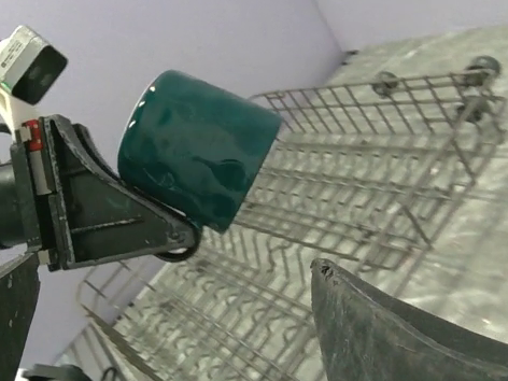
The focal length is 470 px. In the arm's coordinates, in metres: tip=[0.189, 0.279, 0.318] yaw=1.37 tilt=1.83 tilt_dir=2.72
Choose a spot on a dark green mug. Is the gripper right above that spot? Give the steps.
Dark green mug: pixel (193, 163)
Where the gripper would land: below the image
Error right in the image ~ -0.010 m
Error up in the image ~ 0.136 m
Image right, in the arm's axes = (cos(yaw), sin(yaw)) = (cos(1.37), sin(1.37)) = (0.199, 0.980)
Image up, in the arm's axes = (-sin(yaw), cos(yaw)) = (-0.980, 0.199)
Move = error right * image right + error up * image up = -0.010 * (0.199, 0.980) + 0.136 * (-0.980, 0.199) = (-0.135, 0.017) m
New position = tip + move = (0.189, 0.279) + (-0.135, 0.017) = (0.054, 0.296) m
Length of the move = sqrt((-0.135)**2 + 0.017**2) = 0.136 m
Lined up (within 0.02 m)? 0.136 >= 0.02, so no
